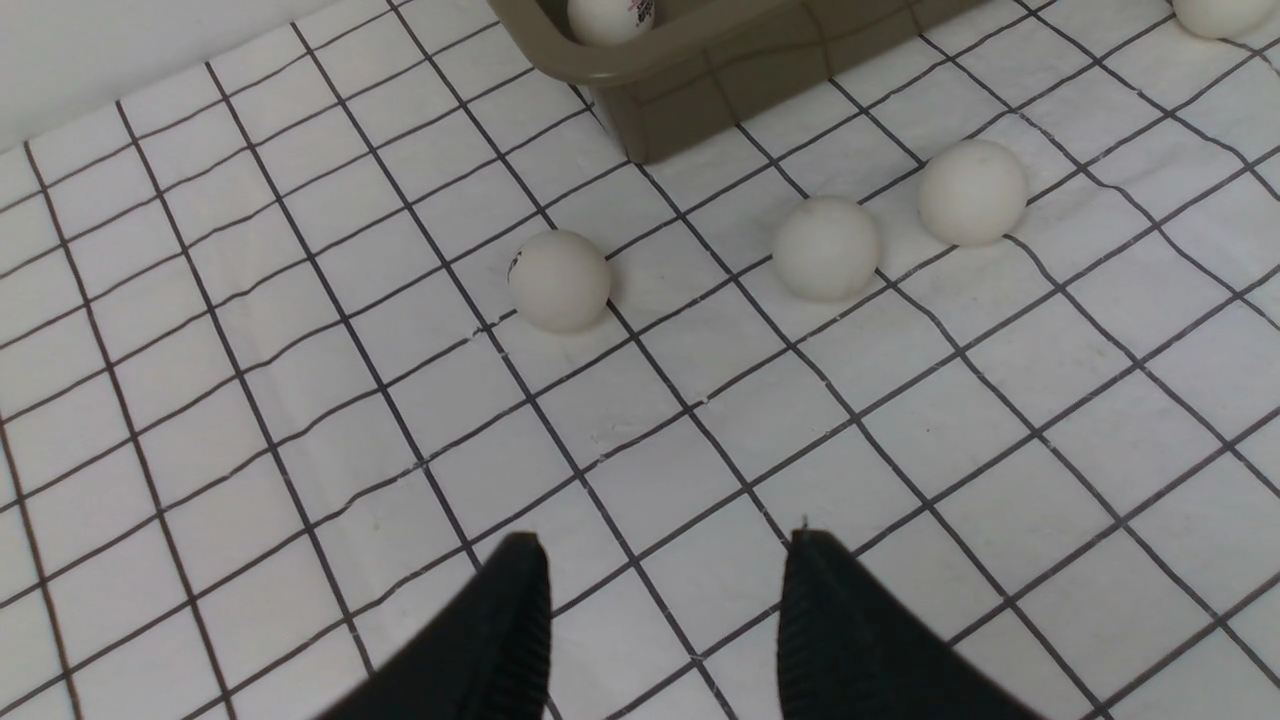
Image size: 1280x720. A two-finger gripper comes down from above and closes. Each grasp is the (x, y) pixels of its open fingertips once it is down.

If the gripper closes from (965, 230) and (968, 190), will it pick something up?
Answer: No

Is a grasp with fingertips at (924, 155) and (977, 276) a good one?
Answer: Yes

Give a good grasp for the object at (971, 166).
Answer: [[881, 231], [1053, 187]]

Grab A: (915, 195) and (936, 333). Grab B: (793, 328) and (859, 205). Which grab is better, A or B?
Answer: B

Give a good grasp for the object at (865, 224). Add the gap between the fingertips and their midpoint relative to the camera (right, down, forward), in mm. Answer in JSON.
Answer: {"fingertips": [[730, 276], [921, 255]], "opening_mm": 74, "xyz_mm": [71, -42, 354]}

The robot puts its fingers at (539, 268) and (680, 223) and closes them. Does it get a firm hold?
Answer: No

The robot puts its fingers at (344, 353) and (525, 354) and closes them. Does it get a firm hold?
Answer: No

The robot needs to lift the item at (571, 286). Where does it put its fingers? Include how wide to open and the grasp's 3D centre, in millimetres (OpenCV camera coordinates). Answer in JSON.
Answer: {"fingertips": [[492, 323], [637, 274]], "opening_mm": 61, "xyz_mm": [-31, -29, 360]}

